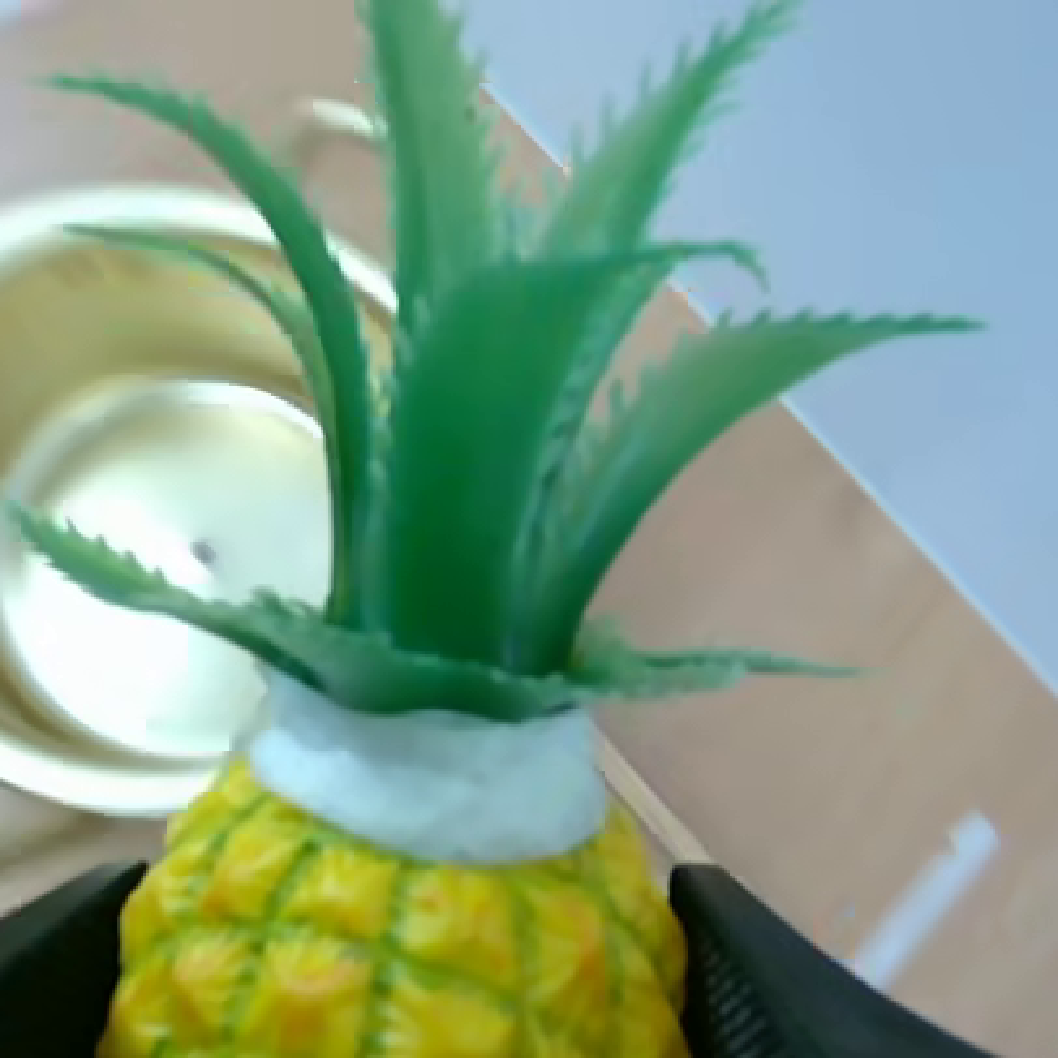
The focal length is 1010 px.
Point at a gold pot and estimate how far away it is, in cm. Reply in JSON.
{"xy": [100, 384], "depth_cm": 30.3}
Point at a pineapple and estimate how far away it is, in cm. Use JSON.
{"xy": [397, 1035], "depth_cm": 8.1}
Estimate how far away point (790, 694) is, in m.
0.342
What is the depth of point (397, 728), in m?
0.092
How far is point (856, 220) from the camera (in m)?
0.301
